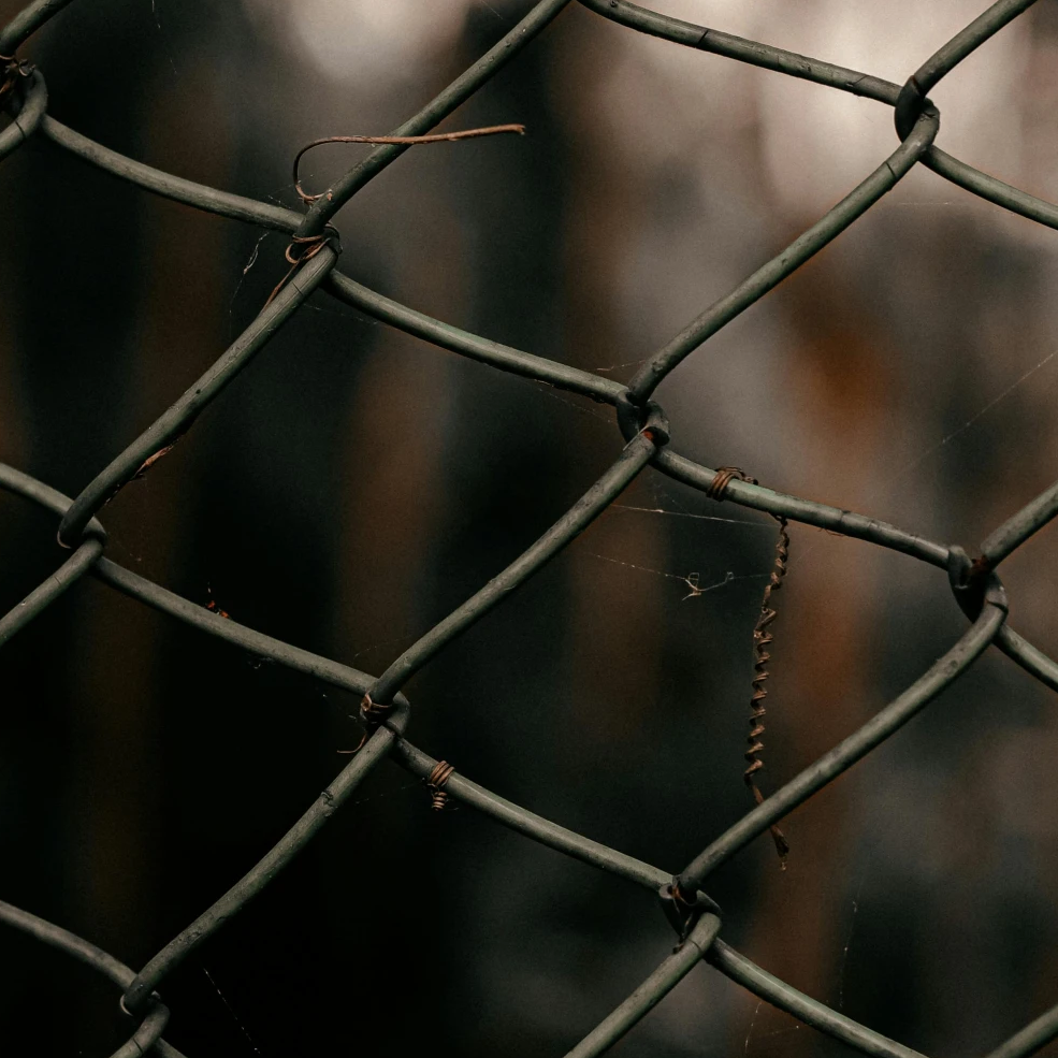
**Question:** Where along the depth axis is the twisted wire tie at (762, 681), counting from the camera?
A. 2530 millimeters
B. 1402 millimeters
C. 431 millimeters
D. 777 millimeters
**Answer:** C

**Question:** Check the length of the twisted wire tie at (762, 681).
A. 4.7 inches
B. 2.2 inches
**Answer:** B

